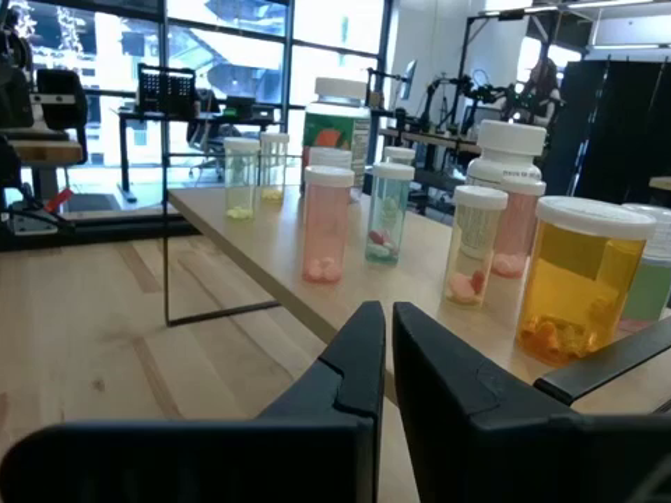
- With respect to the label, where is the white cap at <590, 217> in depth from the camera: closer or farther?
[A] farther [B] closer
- B
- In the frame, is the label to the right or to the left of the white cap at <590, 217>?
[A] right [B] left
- B
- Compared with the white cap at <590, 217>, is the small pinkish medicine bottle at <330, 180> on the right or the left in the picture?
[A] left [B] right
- A
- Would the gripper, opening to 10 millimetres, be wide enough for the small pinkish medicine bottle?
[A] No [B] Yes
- A
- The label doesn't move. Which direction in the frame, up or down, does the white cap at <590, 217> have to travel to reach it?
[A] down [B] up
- B
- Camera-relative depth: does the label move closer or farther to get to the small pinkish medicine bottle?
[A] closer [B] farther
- A
